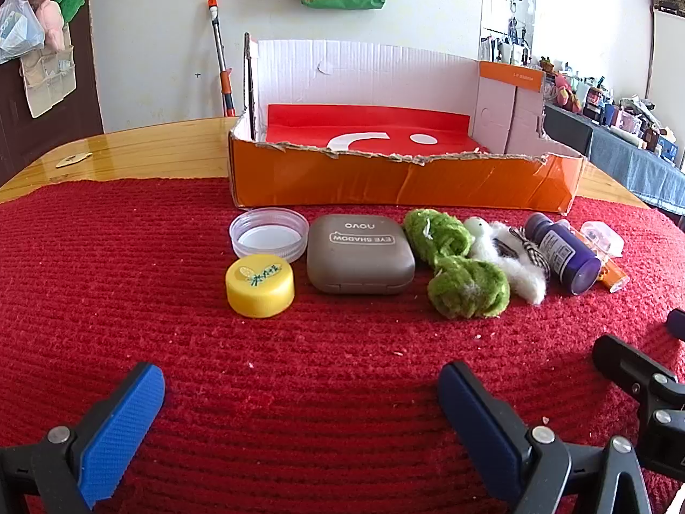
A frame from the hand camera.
(1) Would a robot be mistaken if it reported that the yellow lid appears right of the green fuzzy toy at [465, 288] in the camera image?
Solution: Yes
(2) Moving the yellow lid only sideways to close the gap with the green fuzzy toy, does it go left or right?
Solution: Right
(3) If the camera were level and pointing due north, would the orange cardboard box at [531, 172] be toward the west or east?
Solution: East
